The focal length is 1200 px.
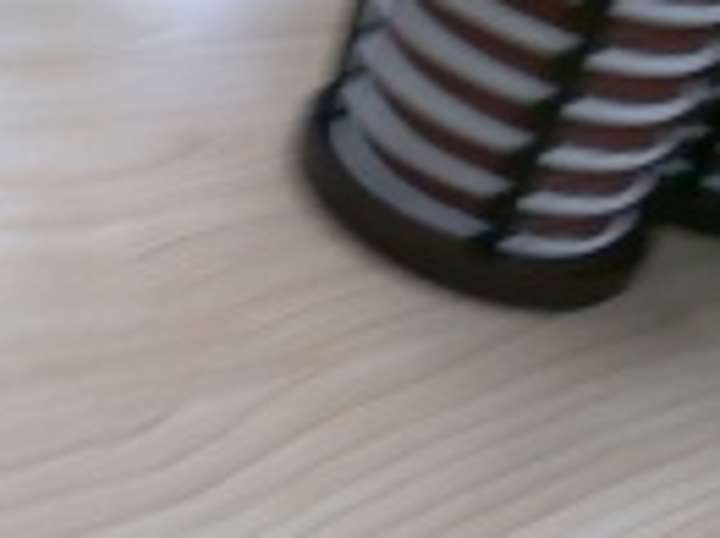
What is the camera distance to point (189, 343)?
0.265m

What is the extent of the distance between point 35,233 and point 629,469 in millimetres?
149

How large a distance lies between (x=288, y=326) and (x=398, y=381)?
0.029 metres

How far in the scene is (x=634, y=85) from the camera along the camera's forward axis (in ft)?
0.949

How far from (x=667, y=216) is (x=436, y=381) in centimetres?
13.5

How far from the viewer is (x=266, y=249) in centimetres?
30.4

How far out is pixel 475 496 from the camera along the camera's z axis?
0.253m

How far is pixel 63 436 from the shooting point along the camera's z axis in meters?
0.231

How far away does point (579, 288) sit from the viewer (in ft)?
1.048

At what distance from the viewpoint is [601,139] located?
29.8 cm

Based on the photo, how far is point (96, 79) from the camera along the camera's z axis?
34.6 cm

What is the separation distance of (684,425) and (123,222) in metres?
0.147

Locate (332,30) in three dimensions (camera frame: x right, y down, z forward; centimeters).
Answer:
(-1.0, -8.5, 42.6)

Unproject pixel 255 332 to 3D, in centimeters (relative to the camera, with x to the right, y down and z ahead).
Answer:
(-2.4, 1.5, 27.6)

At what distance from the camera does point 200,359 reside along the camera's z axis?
0.858ft

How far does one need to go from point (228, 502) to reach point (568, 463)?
0.084 meters

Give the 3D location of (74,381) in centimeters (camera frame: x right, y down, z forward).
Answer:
(-5.9, 2.3, 24.4)

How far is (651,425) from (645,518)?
1.37 inches
